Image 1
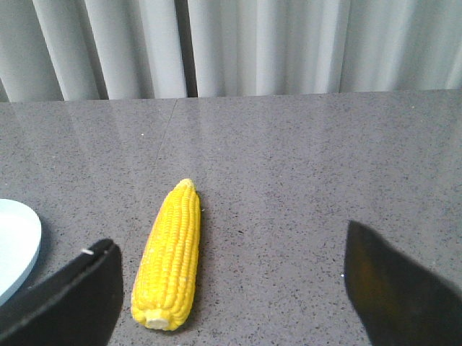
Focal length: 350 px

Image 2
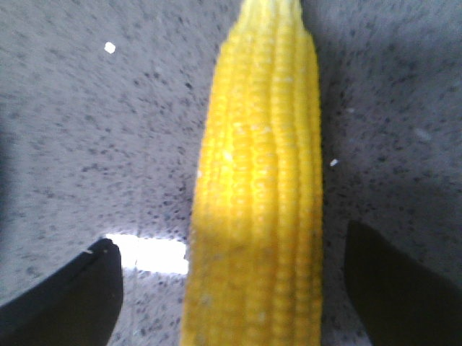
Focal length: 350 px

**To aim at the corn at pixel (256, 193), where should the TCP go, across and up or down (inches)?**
0.2 inches right; 0.8 inches up.

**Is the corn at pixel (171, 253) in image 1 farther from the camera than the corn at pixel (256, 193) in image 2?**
Yes.

